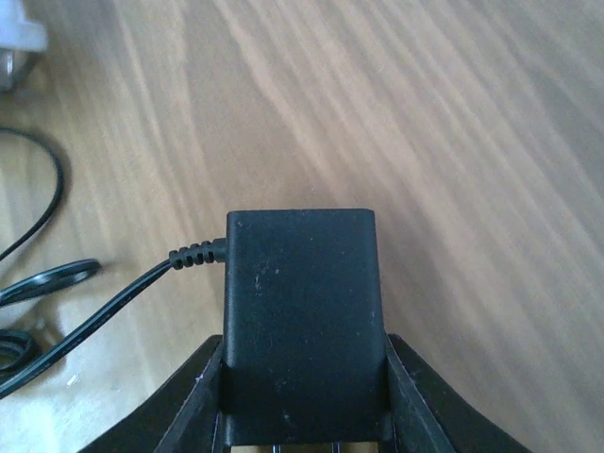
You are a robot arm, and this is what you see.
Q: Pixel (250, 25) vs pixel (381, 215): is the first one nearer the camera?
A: Nope.
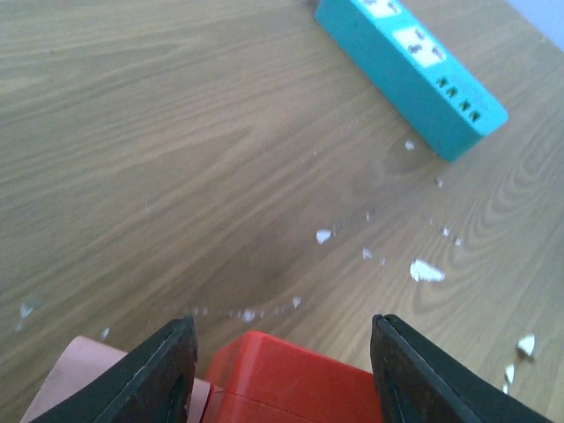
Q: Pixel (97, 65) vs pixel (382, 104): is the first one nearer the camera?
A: Yep.
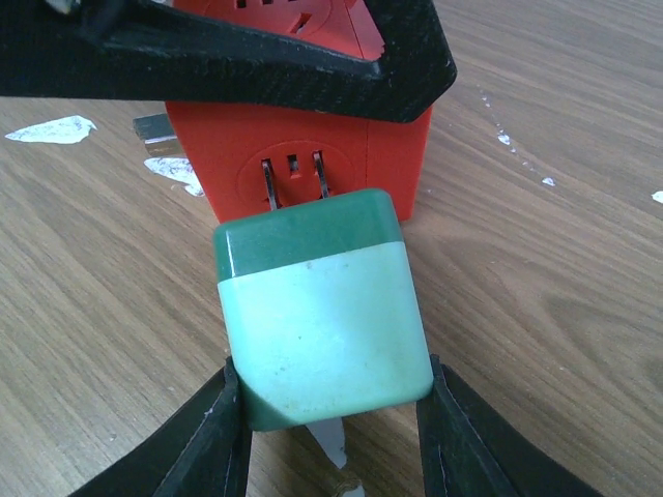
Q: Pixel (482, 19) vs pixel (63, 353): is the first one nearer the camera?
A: Nope.
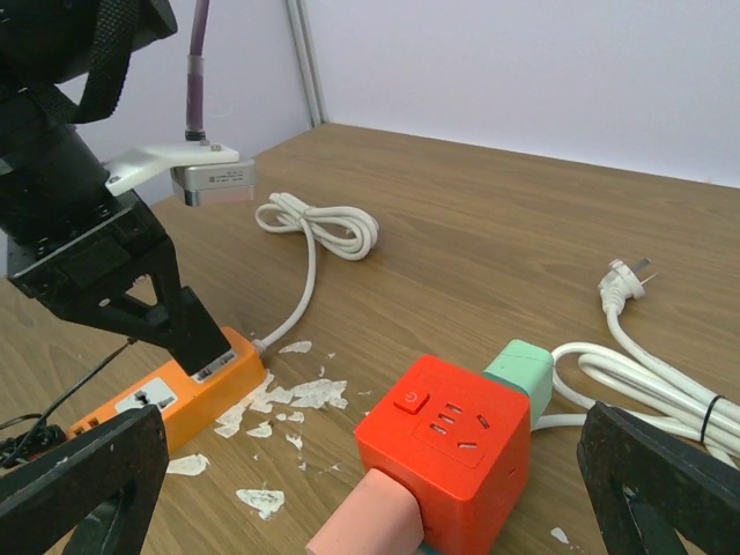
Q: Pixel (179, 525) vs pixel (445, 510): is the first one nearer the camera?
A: Nope.
